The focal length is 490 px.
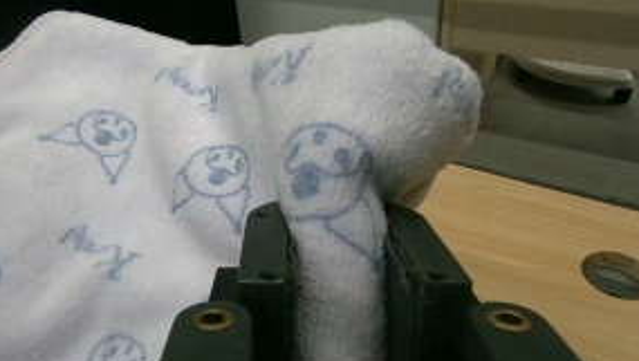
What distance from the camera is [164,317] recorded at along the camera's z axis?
9.3 cm

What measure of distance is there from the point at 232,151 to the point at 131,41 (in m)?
0.072

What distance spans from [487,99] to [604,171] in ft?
1.647

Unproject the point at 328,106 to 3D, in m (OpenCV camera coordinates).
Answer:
(0.002, -0.014, 0.094)

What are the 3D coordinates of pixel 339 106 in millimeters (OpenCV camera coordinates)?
(4, -14, 93)

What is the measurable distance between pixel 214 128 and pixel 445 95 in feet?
0.203

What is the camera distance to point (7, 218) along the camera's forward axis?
0.113 m

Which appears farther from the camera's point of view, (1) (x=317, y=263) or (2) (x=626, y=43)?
(2) (x=626, y=43)

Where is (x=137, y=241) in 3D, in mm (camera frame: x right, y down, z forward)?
(-41, 14, 108)

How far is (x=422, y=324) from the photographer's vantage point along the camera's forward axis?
0.072 meters

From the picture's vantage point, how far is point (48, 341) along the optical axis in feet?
0.302

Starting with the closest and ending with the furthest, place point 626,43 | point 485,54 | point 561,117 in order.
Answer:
point 626,43
point 561,117
point 485,54

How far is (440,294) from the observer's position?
2.83 inches

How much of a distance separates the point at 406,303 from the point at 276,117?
0.153ft

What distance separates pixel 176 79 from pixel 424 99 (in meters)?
0.085

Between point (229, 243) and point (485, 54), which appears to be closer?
point (229, 243)

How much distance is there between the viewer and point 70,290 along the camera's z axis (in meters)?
0.098

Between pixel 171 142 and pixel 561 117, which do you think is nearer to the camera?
pixel 171 142

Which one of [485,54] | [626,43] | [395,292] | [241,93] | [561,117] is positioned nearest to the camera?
[395,292]

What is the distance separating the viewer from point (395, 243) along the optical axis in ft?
0.284

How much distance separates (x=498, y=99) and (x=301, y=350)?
184.2 cm

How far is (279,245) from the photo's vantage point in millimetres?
82

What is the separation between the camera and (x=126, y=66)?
6.23 inches
